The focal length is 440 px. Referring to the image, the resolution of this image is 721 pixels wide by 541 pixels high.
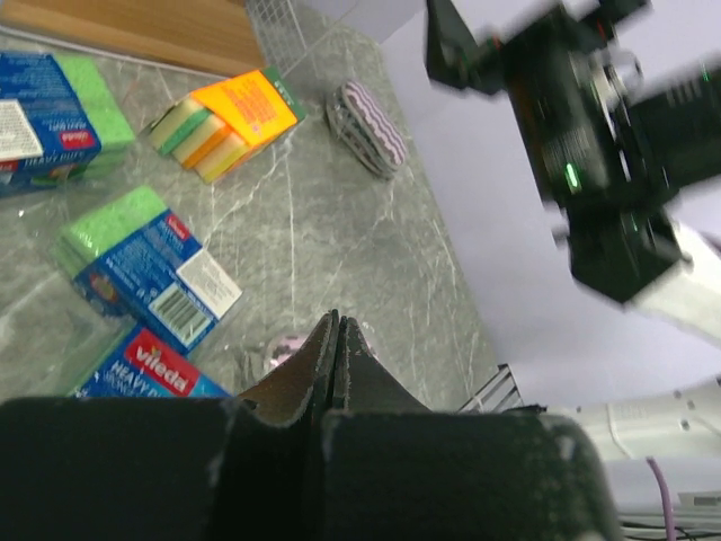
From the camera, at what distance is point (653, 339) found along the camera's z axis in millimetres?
714

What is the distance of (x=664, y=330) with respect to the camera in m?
0.704

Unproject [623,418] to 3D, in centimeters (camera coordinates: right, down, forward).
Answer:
(28.2, 15.5, 46.4)

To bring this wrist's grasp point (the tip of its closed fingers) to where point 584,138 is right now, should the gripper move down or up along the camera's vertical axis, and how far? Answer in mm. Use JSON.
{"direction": "up", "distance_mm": 108}

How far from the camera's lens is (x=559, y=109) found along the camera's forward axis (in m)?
0.297

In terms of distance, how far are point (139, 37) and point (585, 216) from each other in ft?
1.454

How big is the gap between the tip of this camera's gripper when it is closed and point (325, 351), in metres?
0.041

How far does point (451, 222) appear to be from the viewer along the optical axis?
2.888 feet

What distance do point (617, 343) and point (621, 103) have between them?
57.9cm

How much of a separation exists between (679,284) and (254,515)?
366 millimetres

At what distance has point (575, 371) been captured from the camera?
31.15 inches

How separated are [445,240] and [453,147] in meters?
0.186

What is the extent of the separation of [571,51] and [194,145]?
325 millimetres

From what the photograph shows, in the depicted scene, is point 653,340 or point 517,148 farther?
point 517,148

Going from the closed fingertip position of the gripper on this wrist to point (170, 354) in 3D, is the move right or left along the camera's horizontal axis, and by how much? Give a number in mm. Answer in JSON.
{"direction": "left", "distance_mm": 124}

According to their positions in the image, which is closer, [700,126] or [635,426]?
[700,126]

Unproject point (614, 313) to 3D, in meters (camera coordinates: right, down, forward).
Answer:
(0.433, 0.069, 0.742)

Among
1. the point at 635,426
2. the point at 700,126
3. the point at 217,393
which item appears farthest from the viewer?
the point at 635,426

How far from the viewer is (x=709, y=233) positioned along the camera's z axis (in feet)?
2.124

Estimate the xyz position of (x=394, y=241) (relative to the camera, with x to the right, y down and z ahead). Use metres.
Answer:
(0.057, -0.050, 0.700)

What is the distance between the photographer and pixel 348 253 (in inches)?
23.63

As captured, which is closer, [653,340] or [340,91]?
[340,91]

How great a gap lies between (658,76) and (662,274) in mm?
523

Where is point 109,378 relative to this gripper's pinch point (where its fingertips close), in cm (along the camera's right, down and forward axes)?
(-14.7, 4.7, 11.9)

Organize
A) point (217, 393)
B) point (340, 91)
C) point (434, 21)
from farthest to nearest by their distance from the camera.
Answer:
point (340, 91)
point (434, 21)
point (217, 393)

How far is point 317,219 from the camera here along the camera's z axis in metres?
0.573

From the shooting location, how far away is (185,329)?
1.046 ft
